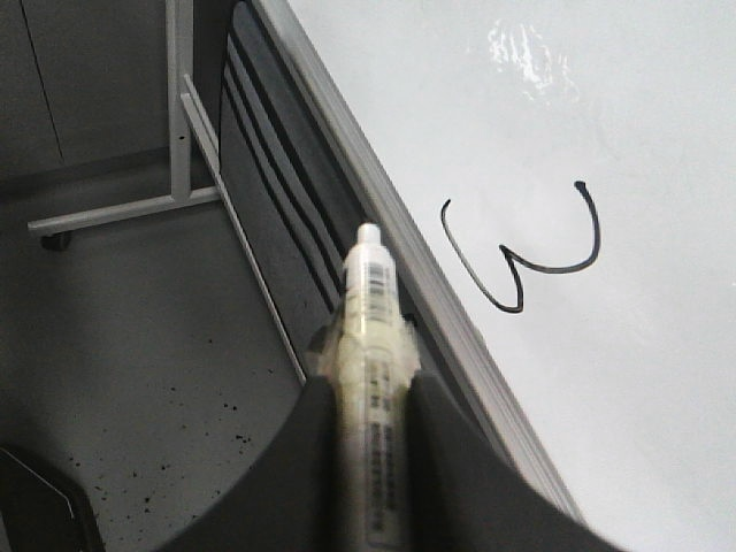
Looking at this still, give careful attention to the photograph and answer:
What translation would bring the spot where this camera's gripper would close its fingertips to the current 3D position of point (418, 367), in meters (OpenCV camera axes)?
(0.009, -0.009, 0.009)

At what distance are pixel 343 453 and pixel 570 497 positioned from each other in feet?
0.76

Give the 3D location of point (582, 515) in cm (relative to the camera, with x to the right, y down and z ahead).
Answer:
(10.5, 12.6, 28.6)

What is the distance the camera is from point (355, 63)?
382 millimetres

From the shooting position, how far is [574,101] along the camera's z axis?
0.30 meters

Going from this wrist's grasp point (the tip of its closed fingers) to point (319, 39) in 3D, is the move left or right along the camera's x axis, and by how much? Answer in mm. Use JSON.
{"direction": "left", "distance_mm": 39}

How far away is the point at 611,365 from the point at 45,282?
111.5cm

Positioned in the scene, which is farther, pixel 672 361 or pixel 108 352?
pixel 108 352

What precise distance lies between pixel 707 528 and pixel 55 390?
1.05 meters

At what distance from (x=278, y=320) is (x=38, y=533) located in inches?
18.02

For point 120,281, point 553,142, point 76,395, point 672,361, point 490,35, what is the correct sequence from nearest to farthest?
point 672,361 → point 553,142 → point 490,35 → point 76,395 → point 120,281

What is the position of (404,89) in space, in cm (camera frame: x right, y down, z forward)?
(2.0, -11.1, 36.0)

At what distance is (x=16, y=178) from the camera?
3.548 feet

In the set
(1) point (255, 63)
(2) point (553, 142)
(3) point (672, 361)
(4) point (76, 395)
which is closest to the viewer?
(3) point (672, 361)

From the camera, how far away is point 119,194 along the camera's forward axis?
1.17 metres

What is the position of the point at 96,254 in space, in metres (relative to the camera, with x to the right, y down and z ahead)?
(-0.563, -0.019, 1.155)

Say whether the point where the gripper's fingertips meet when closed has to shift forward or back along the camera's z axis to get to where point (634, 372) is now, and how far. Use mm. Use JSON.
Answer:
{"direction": "forward", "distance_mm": 159}

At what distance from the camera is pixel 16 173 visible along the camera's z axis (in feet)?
3.52

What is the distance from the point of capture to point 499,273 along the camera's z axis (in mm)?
317

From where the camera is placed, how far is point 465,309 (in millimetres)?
328

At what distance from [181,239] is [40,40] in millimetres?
470

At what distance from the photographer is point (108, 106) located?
3.291 ft

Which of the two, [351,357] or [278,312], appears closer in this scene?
[351,357]

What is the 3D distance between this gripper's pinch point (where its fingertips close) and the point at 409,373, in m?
0.01

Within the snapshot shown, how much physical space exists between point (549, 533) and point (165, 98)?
1.08 metres

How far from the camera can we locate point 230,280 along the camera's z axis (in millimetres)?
1200

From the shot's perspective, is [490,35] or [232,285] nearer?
[490,35]
